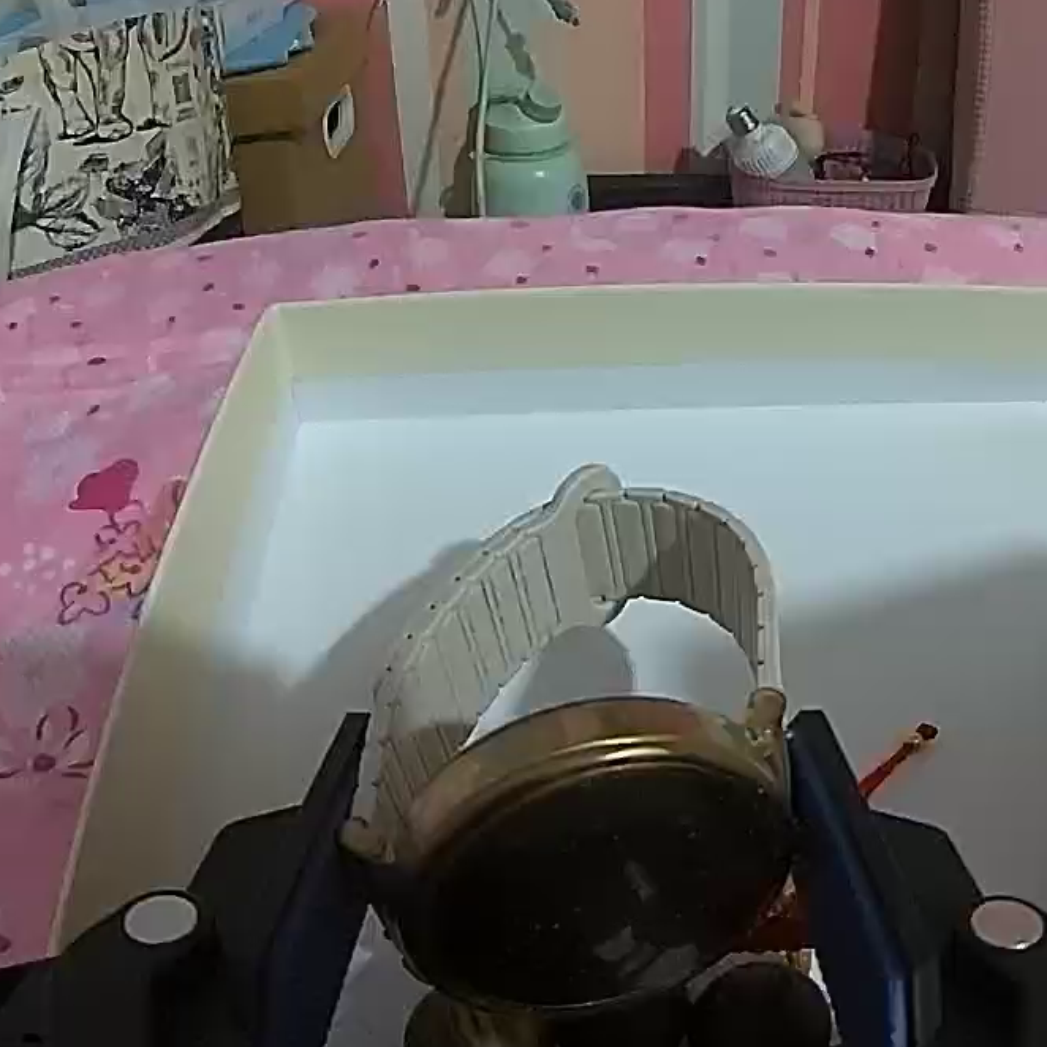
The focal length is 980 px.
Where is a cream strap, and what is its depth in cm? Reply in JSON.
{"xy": [601, 548], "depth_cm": 15.1}
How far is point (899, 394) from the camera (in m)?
0.234
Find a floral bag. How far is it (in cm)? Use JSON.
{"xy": [92, 141], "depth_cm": 48.8}
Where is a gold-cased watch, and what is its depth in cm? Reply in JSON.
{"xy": [566, 861], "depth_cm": 9.2}
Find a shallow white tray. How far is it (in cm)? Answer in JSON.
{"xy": [997, 491], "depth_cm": 21.3}
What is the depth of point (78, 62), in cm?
46.9
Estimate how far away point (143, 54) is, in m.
0.484
